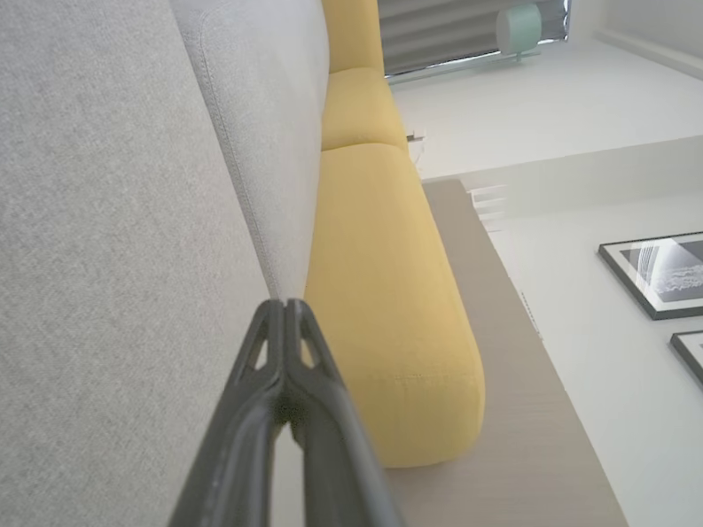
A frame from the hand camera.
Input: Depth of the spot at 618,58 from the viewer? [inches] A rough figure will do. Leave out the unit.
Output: 120
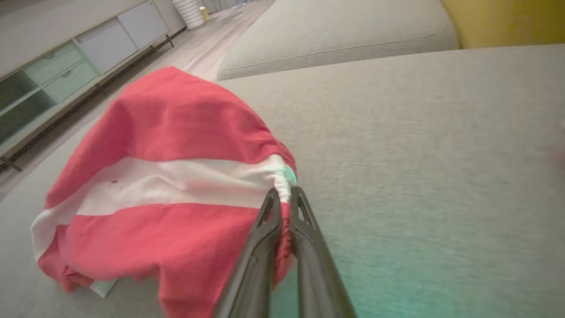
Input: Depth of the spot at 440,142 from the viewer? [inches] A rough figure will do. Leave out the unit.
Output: 6
